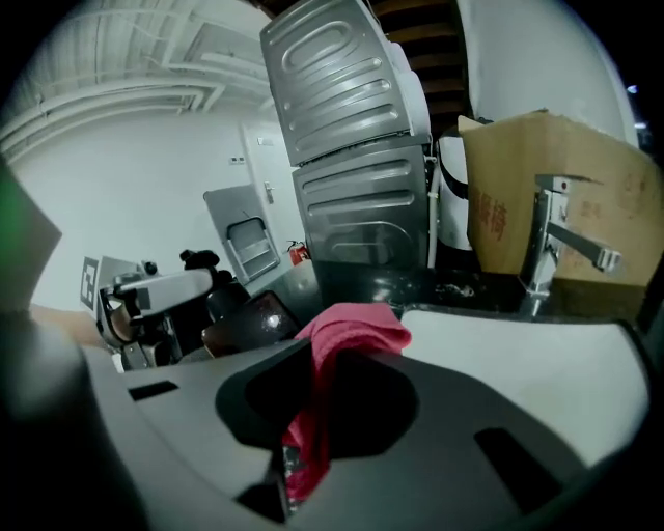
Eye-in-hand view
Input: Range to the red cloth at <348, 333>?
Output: about 3.7 inches
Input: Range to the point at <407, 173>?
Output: about 15.6 inches
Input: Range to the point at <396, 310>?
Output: about 7.9 inches
